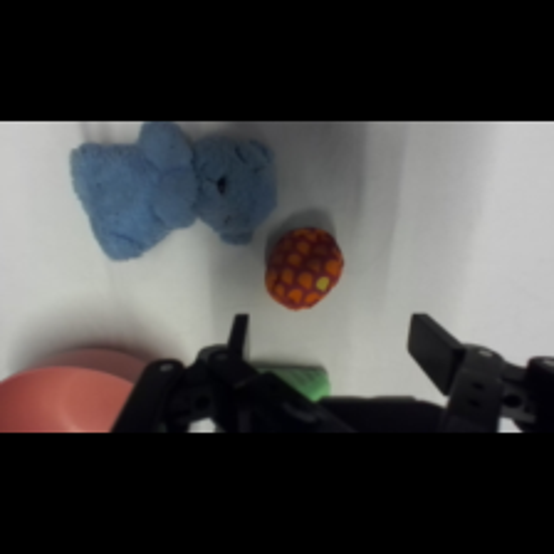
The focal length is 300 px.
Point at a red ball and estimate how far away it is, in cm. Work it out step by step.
Pixel: (305, 268)
Endpoints: (304, 228), (304, 307)
Span in pixels = 307 − 228 = 79 px
Real span ≈ 6.1 cm
Depth = focal length × real span / span in pixels = 300 × 6.1 / 79 = 23.2 cm
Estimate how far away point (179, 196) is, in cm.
19.0
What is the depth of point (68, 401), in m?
0.294
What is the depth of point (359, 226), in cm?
26.1
